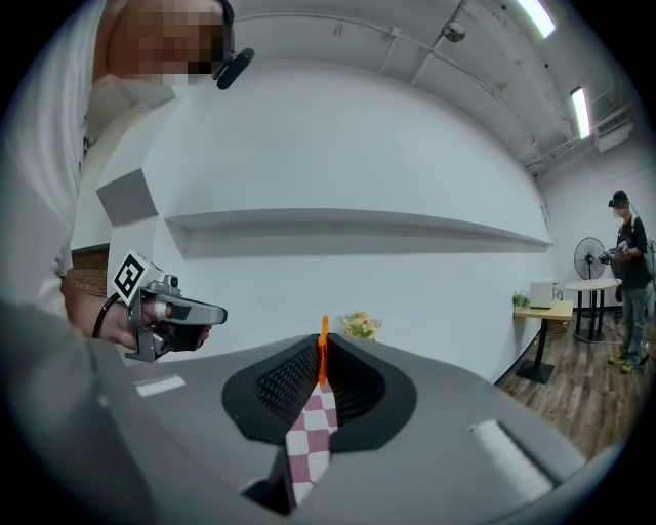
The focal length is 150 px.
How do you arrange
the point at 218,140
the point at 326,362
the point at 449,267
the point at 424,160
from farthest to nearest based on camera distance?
1. the point at 449,267
2. the point at 424,160
3. the point at 218,140
4. the point at 326,362

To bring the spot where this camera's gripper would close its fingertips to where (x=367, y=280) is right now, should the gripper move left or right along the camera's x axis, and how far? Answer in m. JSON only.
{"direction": "right", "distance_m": 0.195}

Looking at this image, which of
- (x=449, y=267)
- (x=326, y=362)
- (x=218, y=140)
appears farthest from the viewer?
(x=449, y=267)

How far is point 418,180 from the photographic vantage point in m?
0.66

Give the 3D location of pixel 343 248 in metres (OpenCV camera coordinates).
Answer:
(0.076, -0.057, 0.722)

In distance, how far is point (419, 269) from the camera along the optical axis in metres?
0.77

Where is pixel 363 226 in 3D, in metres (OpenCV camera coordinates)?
(0.178, -0.174, 0.753)

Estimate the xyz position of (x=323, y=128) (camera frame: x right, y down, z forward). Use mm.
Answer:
(-21, -640, 616)

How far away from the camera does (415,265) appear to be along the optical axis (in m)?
0.77

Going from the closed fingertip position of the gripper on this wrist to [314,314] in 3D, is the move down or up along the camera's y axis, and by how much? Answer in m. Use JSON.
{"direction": "down", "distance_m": 0.183}

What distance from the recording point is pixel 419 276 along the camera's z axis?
0.77 m

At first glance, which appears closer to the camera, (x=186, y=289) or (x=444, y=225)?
(x=186, y=289)

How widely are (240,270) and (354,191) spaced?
59.5 cm

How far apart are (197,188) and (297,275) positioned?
574 millimetres

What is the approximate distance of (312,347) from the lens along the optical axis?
3.90 inches

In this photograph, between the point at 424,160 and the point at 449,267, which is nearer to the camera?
the point at 424,160

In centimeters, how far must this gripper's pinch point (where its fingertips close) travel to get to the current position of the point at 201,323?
19.7

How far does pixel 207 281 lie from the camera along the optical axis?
609 millimetres

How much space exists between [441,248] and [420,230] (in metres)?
0.18

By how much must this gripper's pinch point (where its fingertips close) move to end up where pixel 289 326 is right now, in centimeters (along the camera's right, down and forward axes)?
(-16.0, 23.5, 53.2)

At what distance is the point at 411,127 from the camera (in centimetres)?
73.9

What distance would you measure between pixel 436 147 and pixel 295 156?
908 mm

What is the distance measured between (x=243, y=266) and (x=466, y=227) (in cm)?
128.6

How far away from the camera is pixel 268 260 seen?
66.3 cm

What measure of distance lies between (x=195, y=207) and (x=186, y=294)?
1.367ft

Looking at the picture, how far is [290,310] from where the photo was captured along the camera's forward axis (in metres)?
0.65

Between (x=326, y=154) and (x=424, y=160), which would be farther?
(x=424, y=160)
